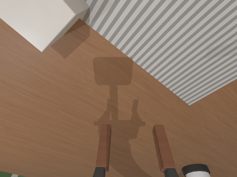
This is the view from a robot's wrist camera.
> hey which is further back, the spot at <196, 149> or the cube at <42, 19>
The spot at <196, 149>.
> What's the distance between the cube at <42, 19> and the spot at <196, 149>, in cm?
Approx. 47.2 cm.
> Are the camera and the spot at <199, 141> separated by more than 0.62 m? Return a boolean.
False
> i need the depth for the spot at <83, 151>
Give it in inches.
Approx. 16.1 in.
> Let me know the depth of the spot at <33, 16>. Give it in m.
Approx. 0.109 m.
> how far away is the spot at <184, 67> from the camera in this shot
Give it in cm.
Approx. 19.8 cm.
